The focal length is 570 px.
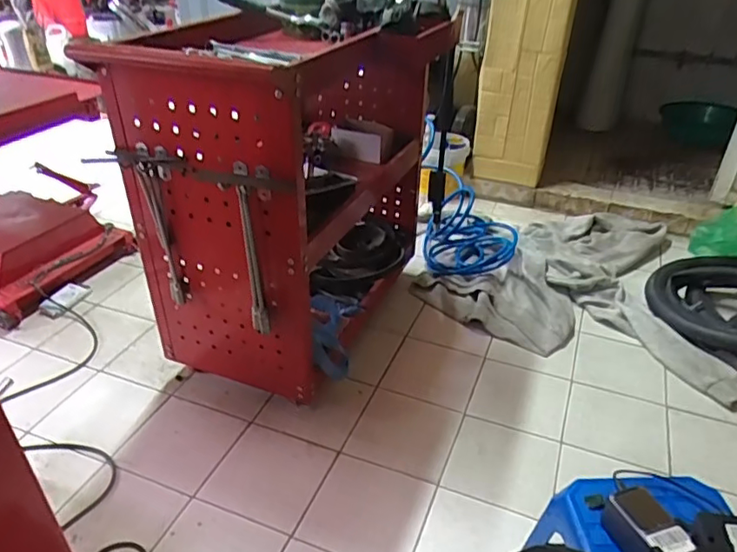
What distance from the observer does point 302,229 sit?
0.971m

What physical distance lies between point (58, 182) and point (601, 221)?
6.418 feet

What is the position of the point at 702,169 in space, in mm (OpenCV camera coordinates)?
(1442, -461, 2507)

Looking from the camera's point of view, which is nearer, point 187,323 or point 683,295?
point 187,323

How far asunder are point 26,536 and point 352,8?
120.2 centimetres

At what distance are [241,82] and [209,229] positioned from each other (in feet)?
0.976

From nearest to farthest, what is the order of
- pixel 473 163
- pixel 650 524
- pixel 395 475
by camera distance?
pixel 650 524 → pixel 395 475 → pixel 473 163

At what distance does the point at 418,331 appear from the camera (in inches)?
58.68

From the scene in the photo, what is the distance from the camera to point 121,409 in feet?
4.041

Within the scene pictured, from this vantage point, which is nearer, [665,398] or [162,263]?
[162,263]

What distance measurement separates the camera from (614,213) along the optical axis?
210.1cm

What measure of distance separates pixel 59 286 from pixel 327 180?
0.910m

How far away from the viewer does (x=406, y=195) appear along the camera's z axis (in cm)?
169.2

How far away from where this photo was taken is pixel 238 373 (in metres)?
1.200

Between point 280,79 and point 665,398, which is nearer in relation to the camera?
point 280,79

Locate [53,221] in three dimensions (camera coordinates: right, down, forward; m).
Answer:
(-1.082, -0.188, 1.955)

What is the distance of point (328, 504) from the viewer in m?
1.024

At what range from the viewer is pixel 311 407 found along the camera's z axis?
1.224 metres

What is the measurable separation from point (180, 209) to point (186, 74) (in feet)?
0.848

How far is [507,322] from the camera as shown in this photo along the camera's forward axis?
1527 mm

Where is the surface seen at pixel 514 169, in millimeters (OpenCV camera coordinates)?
(566, -410, 2235)

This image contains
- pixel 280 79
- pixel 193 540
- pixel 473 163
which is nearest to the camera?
pixel 280 79

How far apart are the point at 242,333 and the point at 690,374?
107.1 cm
